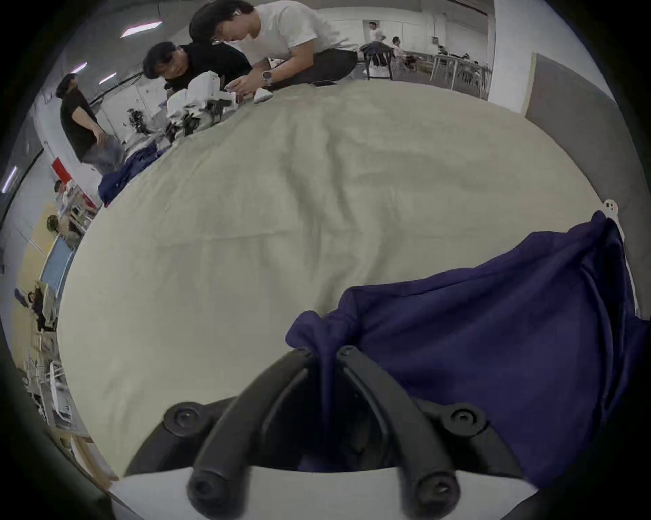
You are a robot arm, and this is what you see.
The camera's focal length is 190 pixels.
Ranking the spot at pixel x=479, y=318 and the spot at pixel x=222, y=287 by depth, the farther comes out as the spot at pixel x=222, y=287.
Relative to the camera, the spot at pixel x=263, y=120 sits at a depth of 33 cm.
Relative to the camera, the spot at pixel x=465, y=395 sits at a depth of 8 cm.
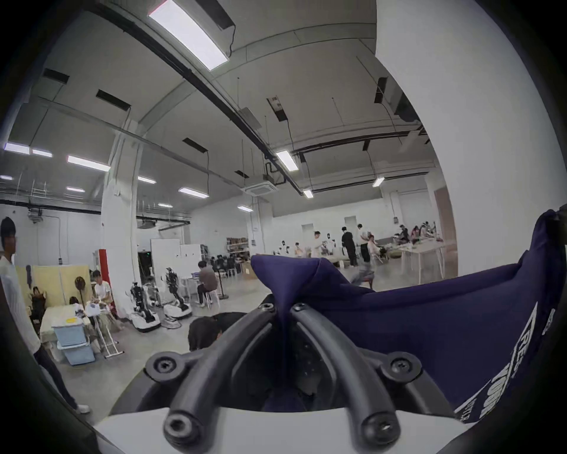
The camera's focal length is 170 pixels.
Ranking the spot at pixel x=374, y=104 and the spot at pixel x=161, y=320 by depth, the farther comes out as the spot at pixel x=374, y=104.
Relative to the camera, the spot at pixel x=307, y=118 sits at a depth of 478 cm.
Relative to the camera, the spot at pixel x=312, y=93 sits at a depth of 377 cm.
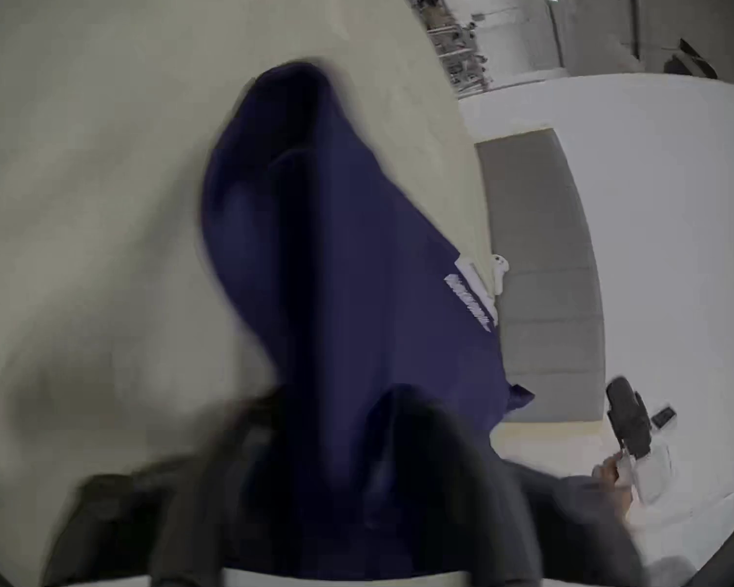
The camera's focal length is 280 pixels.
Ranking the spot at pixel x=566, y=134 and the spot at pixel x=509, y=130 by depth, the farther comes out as the spot at pixel x=509, y=130.
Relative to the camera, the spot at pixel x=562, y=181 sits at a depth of 82 cm.
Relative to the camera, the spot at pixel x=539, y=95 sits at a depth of 101 cm.
